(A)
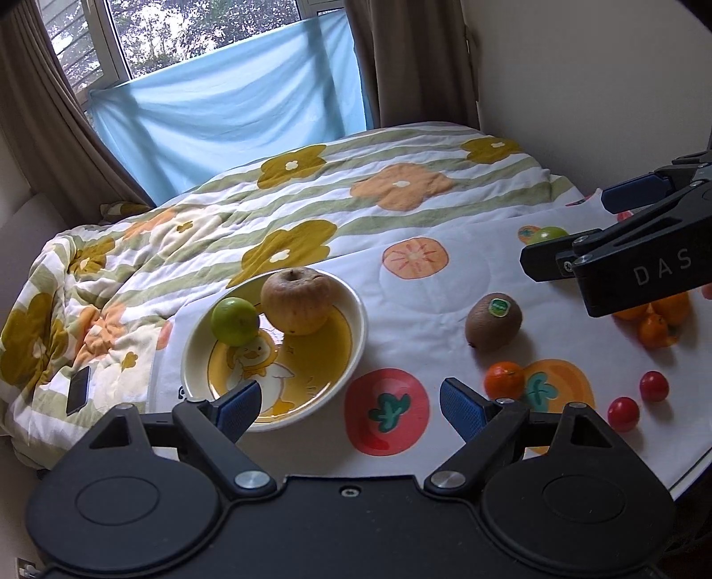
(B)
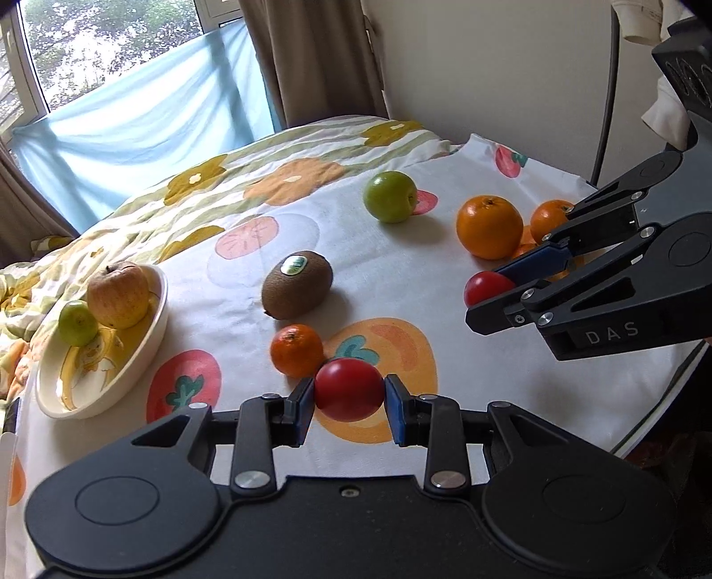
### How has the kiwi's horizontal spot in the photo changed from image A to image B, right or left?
Left.

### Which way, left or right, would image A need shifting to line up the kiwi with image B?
Left.

